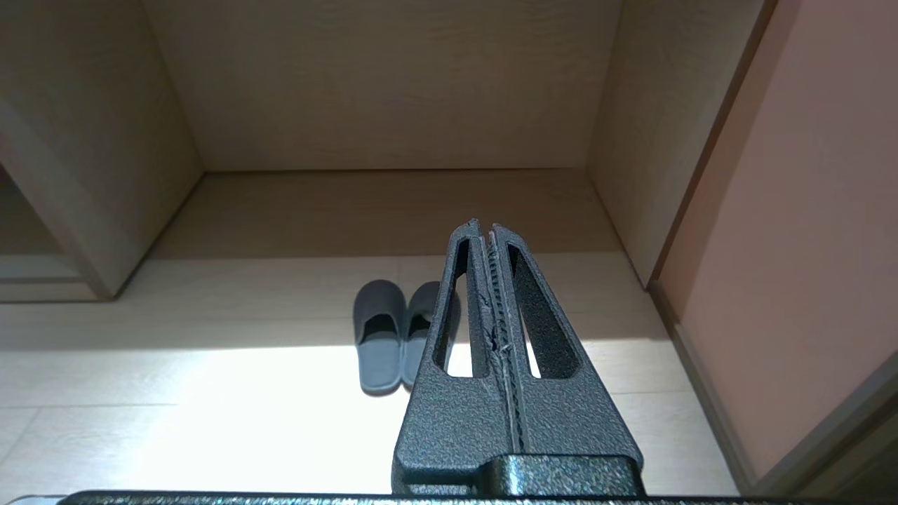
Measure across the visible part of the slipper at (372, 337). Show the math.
Actual size ≈ 8.5 cm
Edges: (355, 337), (398, 337)
Apparent size = 398 - 355 = 43 px
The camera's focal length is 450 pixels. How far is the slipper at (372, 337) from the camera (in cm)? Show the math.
Depth = focal length · actual size / apparent size = 450 · 8.5 / 43 = 89.0 cm
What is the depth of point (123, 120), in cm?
100.6
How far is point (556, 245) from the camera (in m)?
1.128
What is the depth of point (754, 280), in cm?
68.1
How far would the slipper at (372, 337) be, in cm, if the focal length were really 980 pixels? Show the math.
Depth = focal length · actual size / apparent size = 980 · 8.5 / 43 = 193.7 cm
